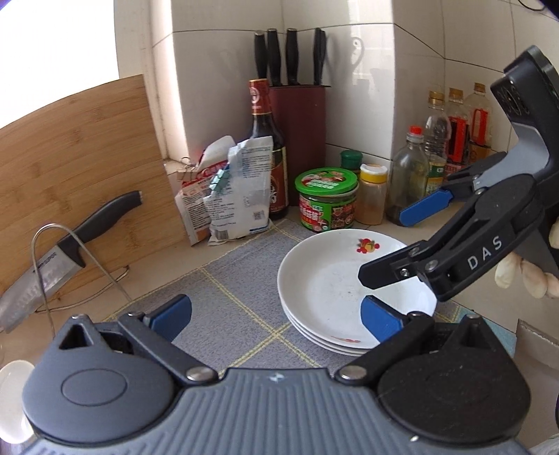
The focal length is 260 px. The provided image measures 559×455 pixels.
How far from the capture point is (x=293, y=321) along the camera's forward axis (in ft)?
0.79

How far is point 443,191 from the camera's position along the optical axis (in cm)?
19.7

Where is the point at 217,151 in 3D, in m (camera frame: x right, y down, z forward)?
(-0.100, -0.141, 0.415)

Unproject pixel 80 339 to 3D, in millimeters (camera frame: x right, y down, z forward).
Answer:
(-75, 40, 73)

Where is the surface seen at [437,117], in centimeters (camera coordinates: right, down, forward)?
(30.0, -22.0, 38.1)

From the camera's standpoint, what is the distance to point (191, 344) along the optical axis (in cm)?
26.3

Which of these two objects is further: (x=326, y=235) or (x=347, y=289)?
(x=326, y=235)

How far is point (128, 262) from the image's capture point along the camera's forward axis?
30.5 centimetres

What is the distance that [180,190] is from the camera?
1.365 feet

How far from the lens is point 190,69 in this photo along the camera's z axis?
0.36 m

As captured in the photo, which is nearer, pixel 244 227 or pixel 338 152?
pixel 244 227

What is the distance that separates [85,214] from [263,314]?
0.26m

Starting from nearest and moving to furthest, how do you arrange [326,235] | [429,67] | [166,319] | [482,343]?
[482,343]
[166,319]
[326,235]
[429,67]

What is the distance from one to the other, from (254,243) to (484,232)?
1.147 feet

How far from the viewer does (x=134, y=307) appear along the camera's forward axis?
1.004 ft

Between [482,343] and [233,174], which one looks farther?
[233,174]

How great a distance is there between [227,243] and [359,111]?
1.089 feet

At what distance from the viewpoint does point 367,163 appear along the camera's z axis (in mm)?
459

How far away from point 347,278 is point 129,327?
0.937 feet

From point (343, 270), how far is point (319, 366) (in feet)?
0.46

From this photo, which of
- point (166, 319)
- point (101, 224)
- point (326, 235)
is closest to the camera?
point (166, 319)

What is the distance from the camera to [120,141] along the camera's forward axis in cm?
28.2

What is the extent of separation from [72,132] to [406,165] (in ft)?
1.64
